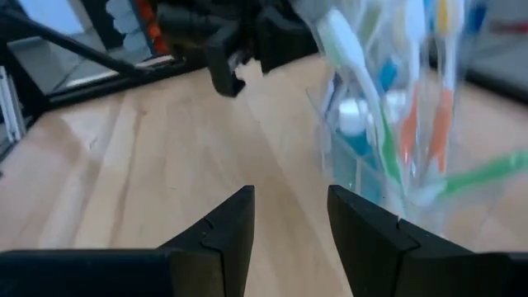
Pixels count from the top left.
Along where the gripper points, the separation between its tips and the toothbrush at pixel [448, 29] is 10 cm.
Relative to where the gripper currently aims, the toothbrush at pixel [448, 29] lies 11 cm right and 7 cm up.
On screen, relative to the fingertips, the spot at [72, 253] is lower.
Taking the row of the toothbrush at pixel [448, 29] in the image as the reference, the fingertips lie below it.
